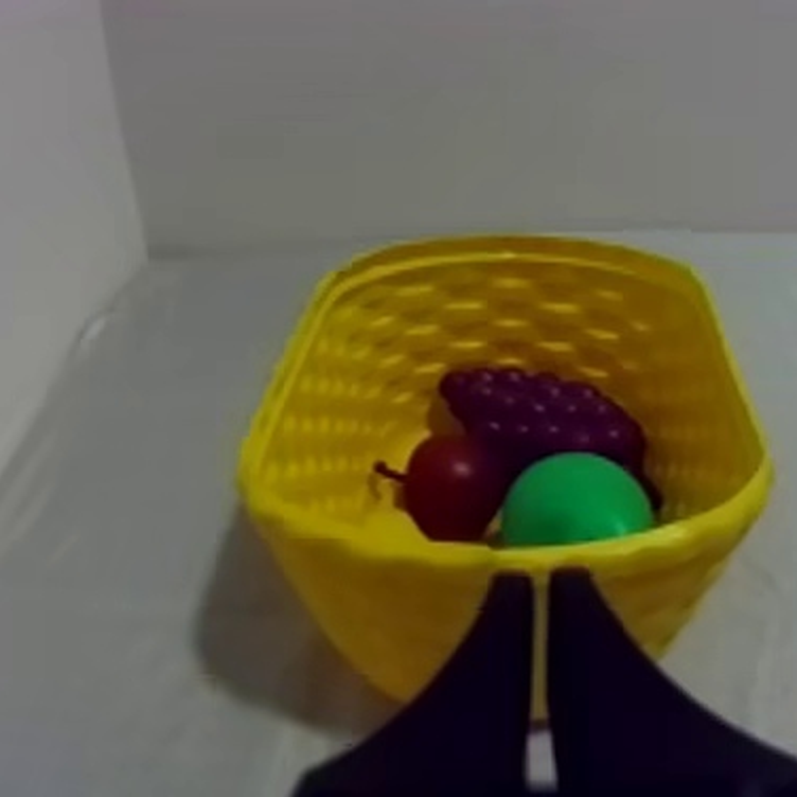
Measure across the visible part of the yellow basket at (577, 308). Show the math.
True span ≈ 18.4 cm
Edges: (245, 500), (750, 410)
Span in pixels = sqrt((750 - 245)^2 + (500 - 410)^2) = 513 px
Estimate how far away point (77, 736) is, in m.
0.298
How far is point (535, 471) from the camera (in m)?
0.345
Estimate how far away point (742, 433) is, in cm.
29.2
